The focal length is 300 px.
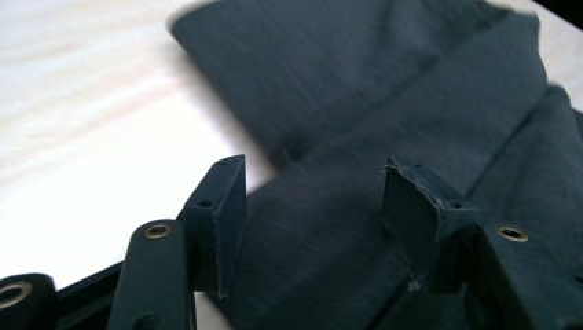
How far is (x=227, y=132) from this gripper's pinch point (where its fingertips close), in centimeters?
9.5

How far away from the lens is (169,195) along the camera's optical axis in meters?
0.16

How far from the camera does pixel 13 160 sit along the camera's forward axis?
15.8cm

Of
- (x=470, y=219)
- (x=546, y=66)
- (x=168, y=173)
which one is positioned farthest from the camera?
(x=546, y=66)

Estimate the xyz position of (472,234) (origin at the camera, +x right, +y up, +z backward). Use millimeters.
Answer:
(44, -17, -73)

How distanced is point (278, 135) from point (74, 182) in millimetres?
113

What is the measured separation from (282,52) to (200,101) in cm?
6.3

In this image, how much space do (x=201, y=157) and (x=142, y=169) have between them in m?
0.03

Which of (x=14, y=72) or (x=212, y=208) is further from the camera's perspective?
(x=14, y=72)

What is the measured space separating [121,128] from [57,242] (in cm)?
7.1

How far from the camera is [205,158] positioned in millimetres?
177

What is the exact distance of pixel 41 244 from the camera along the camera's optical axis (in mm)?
140

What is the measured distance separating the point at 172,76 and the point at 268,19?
7.7 cm

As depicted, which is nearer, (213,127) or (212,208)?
(212,208)

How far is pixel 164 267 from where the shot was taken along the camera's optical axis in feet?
0.19

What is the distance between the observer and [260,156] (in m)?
0.18

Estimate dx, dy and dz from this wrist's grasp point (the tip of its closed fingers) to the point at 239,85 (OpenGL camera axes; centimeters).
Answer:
(-4.3, 5.8, -7.7)

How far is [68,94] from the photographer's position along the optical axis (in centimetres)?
18.5

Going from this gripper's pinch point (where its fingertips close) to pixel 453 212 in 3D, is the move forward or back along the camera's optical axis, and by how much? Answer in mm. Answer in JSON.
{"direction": "back", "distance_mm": 42}

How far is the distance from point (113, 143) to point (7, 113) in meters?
0.06

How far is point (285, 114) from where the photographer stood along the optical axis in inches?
7.20

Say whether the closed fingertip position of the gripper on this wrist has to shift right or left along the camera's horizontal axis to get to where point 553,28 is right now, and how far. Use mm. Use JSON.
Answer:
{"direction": "right", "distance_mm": 278}

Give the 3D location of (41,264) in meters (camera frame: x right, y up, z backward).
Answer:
(-0.114, -0.046, -0.136)

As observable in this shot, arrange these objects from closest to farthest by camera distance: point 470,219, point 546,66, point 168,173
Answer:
point 470,219 → point 168,173 → point 546,66

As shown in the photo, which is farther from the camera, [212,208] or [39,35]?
[39,35]

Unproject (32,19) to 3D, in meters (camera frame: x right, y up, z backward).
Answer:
(-0.185, 0.104, -0.212)

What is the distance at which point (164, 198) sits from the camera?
0.527ft
